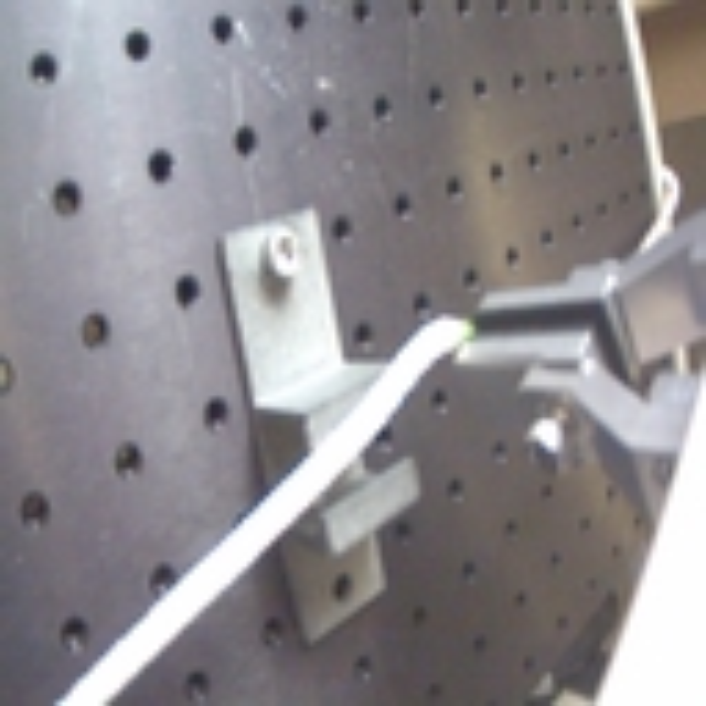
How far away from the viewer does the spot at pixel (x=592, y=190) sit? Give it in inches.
10.1in

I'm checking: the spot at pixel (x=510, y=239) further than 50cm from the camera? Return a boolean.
False

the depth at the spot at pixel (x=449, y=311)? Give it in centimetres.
19.7cm

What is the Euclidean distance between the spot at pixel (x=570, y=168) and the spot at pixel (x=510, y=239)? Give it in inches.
2.2in

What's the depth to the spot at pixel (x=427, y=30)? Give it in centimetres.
19.2cm

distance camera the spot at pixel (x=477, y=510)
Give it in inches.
8.1in

